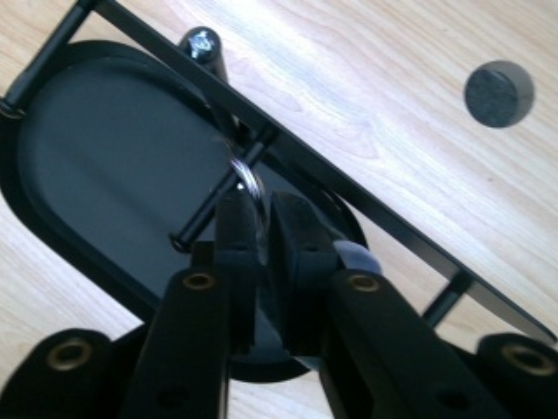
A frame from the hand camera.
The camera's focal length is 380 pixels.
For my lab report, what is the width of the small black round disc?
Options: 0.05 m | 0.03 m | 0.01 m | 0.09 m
0.05 m
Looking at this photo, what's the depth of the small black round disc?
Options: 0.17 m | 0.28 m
0.28 m
